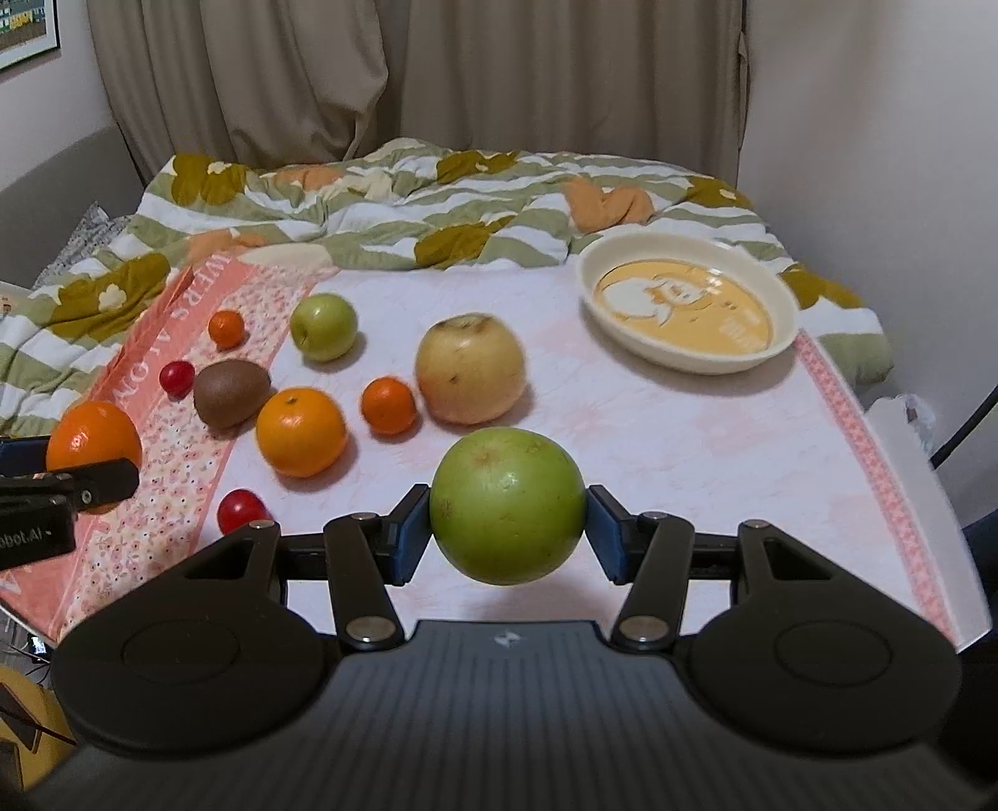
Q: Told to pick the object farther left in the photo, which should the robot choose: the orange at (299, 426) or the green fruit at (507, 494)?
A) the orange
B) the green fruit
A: A
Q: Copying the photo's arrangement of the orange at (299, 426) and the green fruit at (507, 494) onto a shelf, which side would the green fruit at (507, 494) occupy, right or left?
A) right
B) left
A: A
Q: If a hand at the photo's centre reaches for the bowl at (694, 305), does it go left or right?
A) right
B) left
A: A
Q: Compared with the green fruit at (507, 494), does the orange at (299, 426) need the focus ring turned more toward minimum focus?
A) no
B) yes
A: A
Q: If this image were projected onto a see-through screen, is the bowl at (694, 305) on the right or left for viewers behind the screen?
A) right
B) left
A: B
